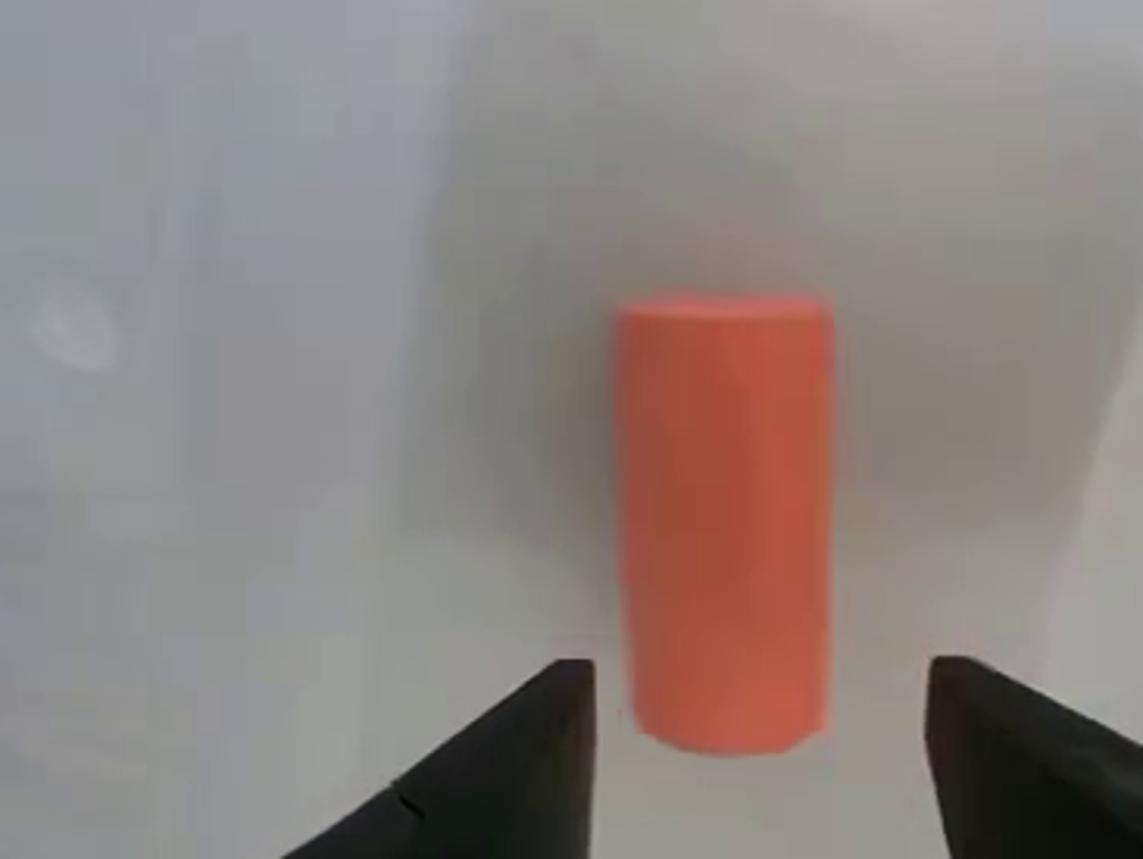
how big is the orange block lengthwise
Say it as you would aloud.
two inches

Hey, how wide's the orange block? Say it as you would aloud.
one inch

